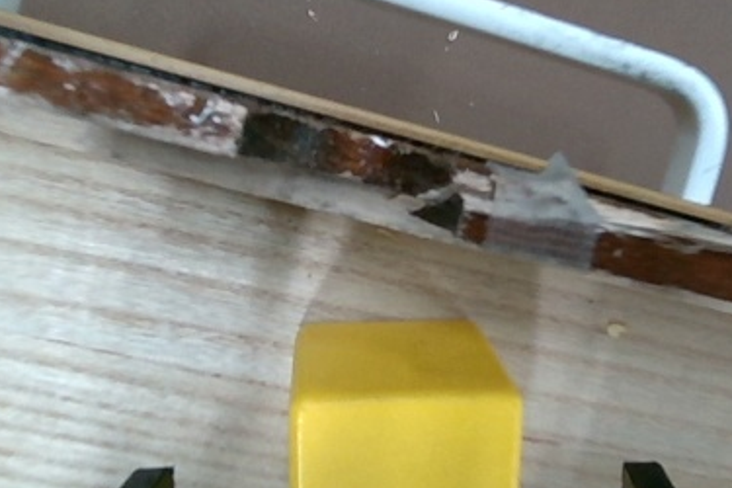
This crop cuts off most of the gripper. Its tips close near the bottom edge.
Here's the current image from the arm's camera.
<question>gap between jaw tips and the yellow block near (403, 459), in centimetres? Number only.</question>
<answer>1.8</answer>
